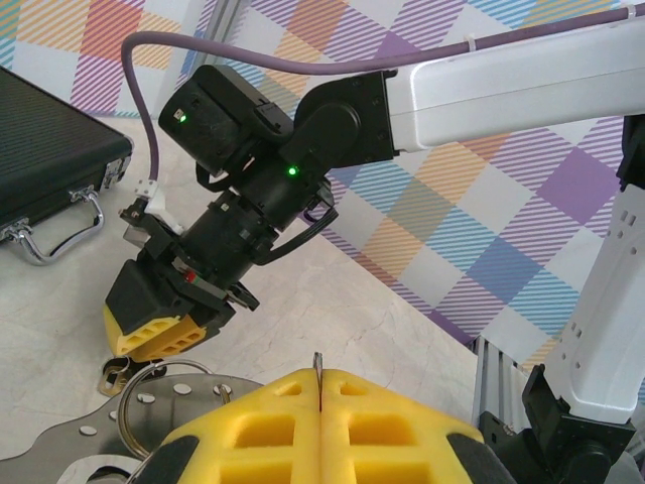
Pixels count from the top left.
estimated depth of point (56, 121) (centimeters) = 42.4
depth separation point (364, 127) to point (582, 261) (centimeters) = 37.1
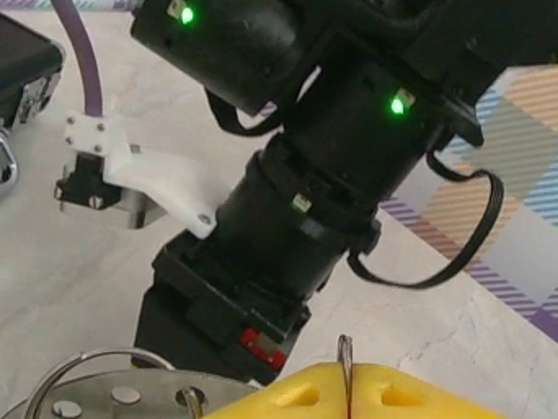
estimated depth of point (511, 39) (centimeters) = 20.9
depth separation point (431, 7) to point (253, 276) (centimeters) = 5.9
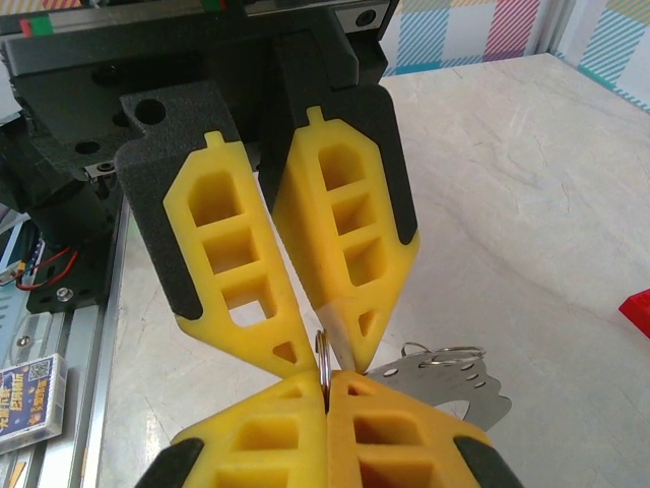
estimated depth of point (383, 391) (centimeters) = 7.9
